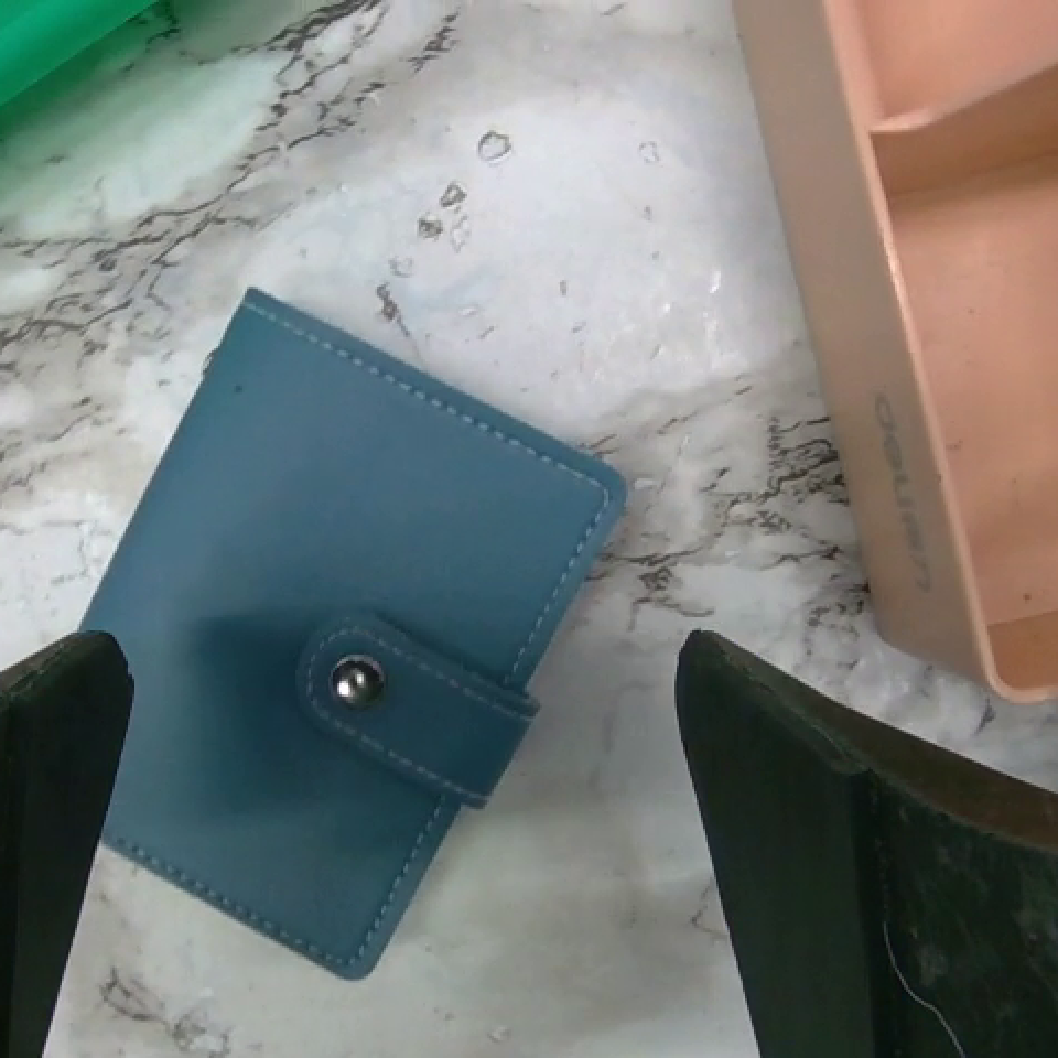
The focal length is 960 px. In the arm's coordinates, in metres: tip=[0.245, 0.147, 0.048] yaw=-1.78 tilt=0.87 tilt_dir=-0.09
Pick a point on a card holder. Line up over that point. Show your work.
Card holder: at (340, 552)
Going straight down, the gripper lands at: (413, 643)
Error right in the picture ≈ -0.013 m
Error up in the picture ≈ 0.016 m
Picture right, in the arm's axes = (cos(yaw), sin(yaw)) = (cos(-1.78), sin(-1.78)) = (-0.208, -0.978)
Picture up, in the arm's axes = (-sin(yaw), cos(yaw)) = (0.978, -0.208)
Move = error right × picture right + error up × picture up = -0.013 × (-0.208, -0.978) + 0.016 × (0.978, -0.208) = (0.018, 0.009) m
New position = tip + move = (0.245, 0.147) + (0.018, 0.009) = (0.263, 0.156) m
Distance to move = √(0.018² + 0.009²) = 0.02012 m
Lined up already (within 0.02 m)? 0.02012 ≥ 0.02, so no
